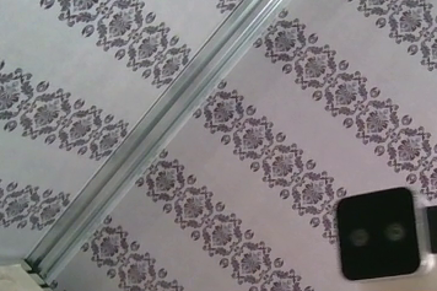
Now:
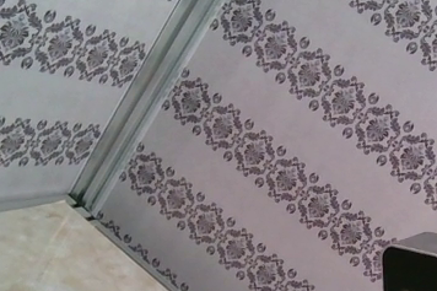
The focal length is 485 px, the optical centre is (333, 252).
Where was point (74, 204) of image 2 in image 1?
[29, 270]
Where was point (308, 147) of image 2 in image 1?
[276, 233]
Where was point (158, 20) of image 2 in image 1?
[145, 103]
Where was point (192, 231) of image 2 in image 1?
out of view
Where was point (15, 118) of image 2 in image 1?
out of view
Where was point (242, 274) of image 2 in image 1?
out of view
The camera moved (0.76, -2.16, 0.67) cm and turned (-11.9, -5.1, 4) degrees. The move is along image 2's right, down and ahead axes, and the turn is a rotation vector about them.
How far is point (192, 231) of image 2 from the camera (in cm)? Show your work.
Same point in image 1: out of view, so can't triangulate
Depth ≈ 73.8 cm
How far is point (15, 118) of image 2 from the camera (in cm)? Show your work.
Same point in image 1: out of view, so can't triangulate
Depth ≈ 54.5 cm
